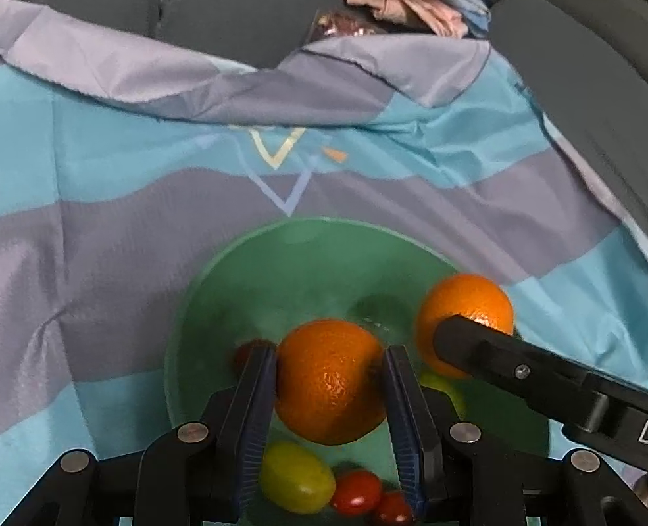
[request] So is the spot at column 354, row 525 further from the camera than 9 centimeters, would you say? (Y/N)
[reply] Y
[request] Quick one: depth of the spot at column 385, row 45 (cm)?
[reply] 49.2
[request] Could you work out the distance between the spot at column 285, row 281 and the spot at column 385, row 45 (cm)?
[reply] 40.6
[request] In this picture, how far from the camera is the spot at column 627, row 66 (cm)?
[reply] 53.9
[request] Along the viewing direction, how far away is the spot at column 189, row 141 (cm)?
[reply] 36.0
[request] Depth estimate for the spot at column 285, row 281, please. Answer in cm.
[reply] 25.0
